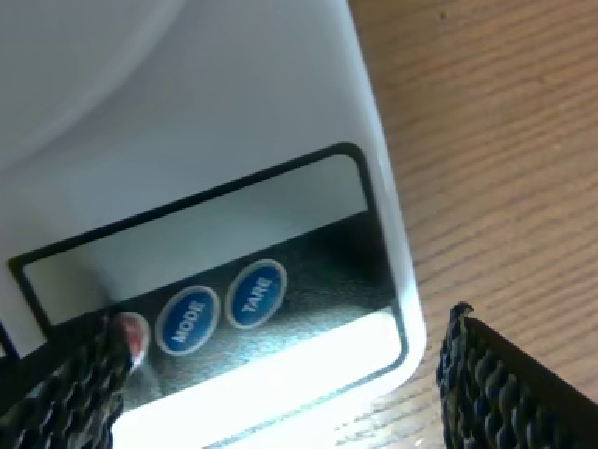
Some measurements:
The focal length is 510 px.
**Need depth of the TARE button near (x=257, y=292) from the camera. No need to be exact. Say it as you would aloud.**
Ten centimetres.

**Compute the depth of the scale near (x=84, y=132) in camera coordinates. No need to be exact. Say it as you would aloud.**
Nine centimetres.

**4 centimetres wide hole, the TARE button near (x=257, y=292) pass or not
Yes or no?**
Yes.

